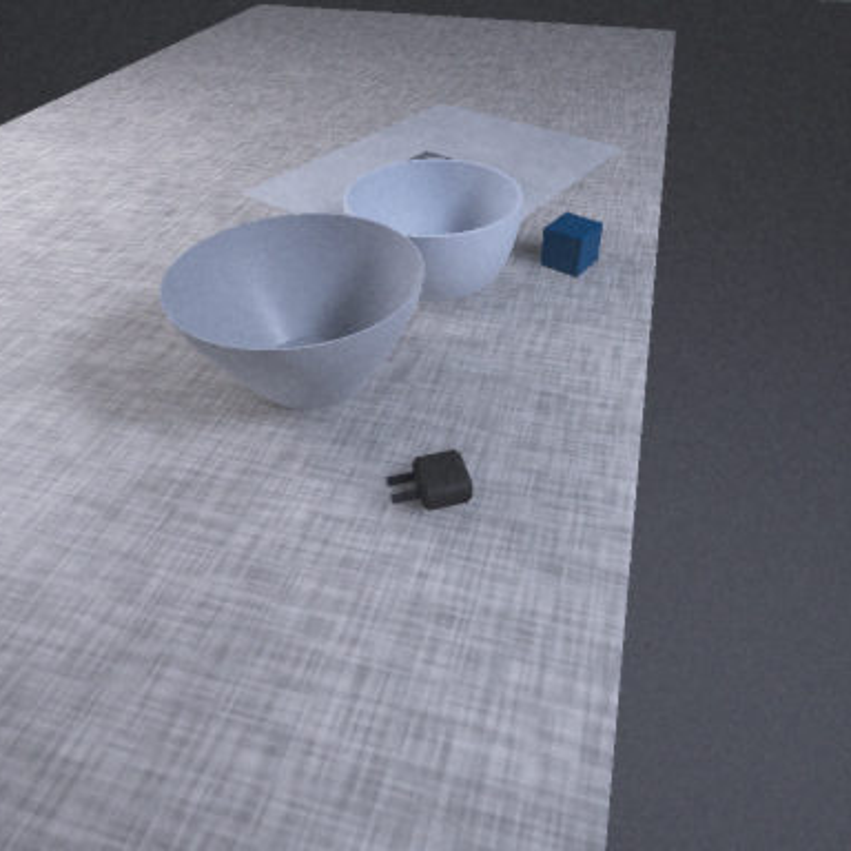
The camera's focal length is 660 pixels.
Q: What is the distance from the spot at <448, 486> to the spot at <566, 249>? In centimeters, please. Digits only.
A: 25
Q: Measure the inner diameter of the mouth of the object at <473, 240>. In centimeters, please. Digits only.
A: 12
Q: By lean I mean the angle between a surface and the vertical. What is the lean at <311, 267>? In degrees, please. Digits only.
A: 28
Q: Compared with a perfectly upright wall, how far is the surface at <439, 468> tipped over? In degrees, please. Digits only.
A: 90
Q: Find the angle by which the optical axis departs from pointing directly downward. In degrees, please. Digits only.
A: 46
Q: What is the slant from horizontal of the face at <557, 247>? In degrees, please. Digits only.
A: 90
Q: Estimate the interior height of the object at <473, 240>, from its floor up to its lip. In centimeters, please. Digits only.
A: 5
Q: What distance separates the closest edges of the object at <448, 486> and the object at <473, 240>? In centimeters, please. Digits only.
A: 15
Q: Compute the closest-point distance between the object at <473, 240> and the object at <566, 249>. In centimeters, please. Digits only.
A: 2
